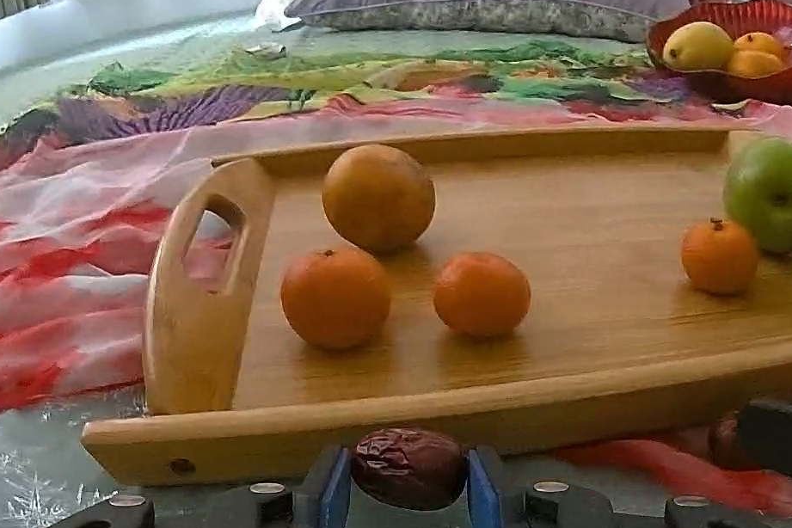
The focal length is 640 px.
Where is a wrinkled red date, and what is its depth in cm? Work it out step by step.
Pixel: (407, 469)
Edge pixels: (409, 428), (409, 510)
Span in pixels = 510 - 428 = 82 px
Actual span: about 1.9 cm
Depth = focal length * actual span / span in pixels = 640 * 1.9 / 82 = 14.8 cm
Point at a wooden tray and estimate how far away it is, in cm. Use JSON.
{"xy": [328, 427], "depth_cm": 18.0}
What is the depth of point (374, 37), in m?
0.94
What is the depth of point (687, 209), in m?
0.33
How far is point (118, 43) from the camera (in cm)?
133.1
